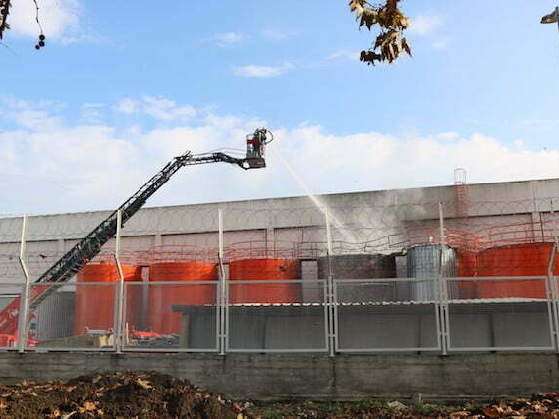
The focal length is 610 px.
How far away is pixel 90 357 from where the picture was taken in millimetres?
12351

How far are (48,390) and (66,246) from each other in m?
28.5

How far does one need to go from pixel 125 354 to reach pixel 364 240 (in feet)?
62.5

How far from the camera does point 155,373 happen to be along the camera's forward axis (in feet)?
30.7

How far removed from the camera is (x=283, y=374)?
11697mm

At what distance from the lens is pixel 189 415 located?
302 inches

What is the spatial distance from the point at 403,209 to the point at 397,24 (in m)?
25.5

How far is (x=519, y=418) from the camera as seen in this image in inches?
288

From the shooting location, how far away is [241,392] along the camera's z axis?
1173 centimetres

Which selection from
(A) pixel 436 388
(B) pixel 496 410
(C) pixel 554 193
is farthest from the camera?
(C) pixel 554 193

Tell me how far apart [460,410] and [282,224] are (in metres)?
22.4

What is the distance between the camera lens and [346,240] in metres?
29.6

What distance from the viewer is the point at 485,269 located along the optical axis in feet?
66.8

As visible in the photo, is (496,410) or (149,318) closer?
(496,410)

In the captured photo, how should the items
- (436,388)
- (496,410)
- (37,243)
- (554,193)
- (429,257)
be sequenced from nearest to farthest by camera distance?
(496,410), (436,388), (429,257), (554,193), (37,243)

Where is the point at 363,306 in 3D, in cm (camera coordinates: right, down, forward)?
(176, 205, 1283)

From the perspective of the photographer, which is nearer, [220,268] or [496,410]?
[496,410]

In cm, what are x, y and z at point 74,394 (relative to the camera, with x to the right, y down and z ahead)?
(-277, 250, 816)

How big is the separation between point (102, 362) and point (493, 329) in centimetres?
821

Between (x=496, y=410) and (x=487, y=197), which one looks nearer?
(x=496, y=410)

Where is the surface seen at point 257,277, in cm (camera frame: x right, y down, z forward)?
(-79, 249, 2232)

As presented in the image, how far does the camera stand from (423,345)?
506 inches

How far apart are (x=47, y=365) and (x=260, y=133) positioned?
14.5m
